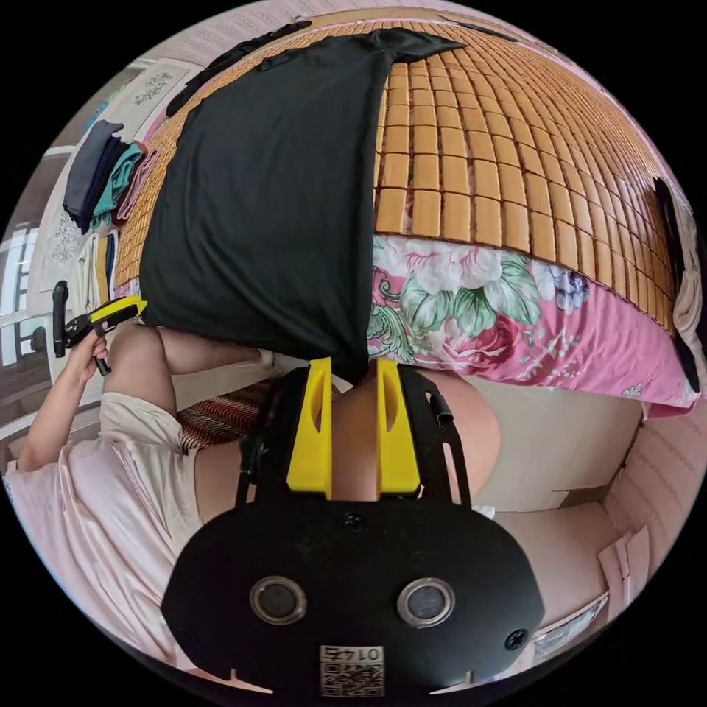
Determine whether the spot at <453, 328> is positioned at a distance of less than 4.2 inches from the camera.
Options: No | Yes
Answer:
No
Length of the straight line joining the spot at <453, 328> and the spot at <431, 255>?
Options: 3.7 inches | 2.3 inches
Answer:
2.3 inches
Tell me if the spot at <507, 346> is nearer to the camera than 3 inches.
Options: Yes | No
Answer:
No
